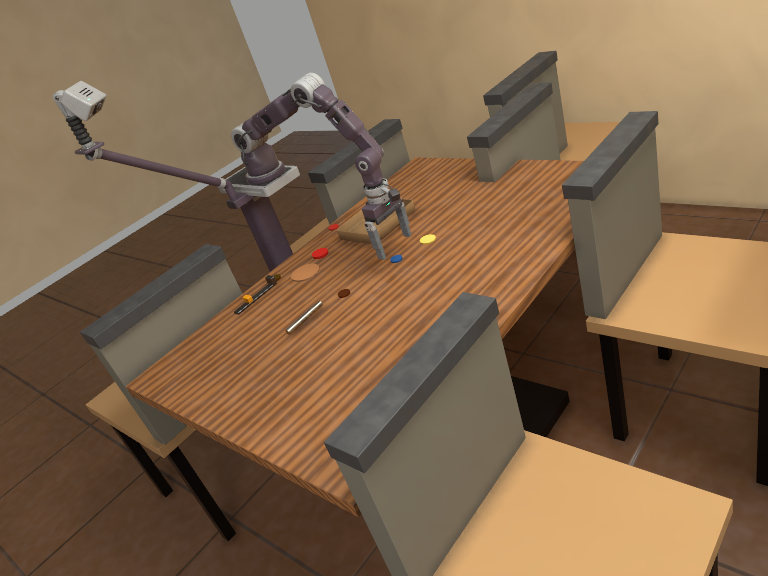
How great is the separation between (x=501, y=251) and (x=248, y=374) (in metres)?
0.73

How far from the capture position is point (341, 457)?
104.1 centimetres

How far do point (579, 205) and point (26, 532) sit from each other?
2354mm

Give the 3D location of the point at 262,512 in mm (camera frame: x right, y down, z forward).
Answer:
(-418, 772, 2164)

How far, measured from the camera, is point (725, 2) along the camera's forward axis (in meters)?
2.40

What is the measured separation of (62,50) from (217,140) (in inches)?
54.79

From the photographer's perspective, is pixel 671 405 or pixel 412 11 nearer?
pixel 671 405

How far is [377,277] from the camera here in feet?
5.79

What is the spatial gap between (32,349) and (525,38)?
10.627 feet

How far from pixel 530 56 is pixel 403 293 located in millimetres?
1886

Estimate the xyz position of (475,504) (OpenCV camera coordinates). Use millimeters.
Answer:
(194, 458, 1331)

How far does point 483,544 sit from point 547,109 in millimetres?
1549

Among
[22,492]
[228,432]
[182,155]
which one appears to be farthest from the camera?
[182,155]

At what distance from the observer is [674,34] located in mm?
2577

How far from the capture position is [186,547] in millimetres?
2134

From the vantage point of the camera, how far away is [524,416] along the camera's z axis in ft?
6.93

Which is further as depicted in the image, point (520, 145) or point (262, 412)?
point (520, 145)

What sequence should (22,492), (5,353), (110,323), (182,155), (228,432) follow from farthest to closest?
(182,155) → (5,353) → (22,492) → (110,323) → (228,432)

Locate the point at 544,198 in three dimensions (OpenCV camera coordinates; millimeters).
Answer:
(475, -265, 1862)

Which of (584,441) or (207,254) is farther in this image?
(584,441)

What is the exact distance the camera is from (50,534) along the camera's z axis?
2378 mm

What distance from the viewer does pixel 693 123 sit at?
273.7cm

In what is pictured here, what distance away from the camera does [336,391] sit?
55.33 inches
